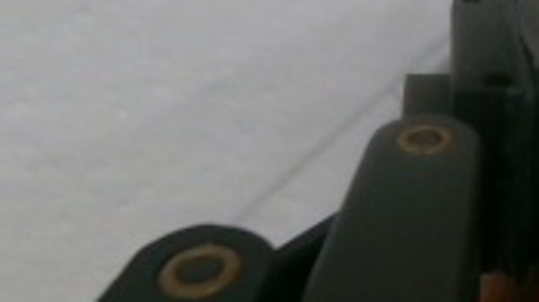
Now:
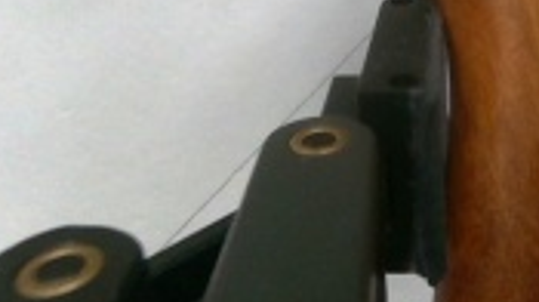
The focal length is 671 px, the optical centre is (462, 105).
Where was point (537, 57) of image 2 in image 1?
moved
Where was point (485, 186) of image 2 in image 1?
moved
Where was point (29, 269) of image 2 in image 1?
on the gripper
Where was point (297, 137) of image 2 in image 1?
on the gripper
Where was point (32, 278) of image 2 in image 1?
on the gripper
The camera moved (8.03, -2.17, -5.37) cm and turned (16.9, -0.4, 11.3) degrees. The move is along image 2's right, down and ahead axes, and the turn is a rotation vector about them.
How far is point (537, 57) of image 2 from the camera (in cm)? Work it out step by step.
Match in image 1: it moved, so can't triangulate
Depth by eye: about 8.8 cm
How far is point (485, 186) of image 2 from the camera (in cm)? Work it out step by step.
Match in image 1: it moved, so can't triangulate
Depth by eye: about 8.4 cm
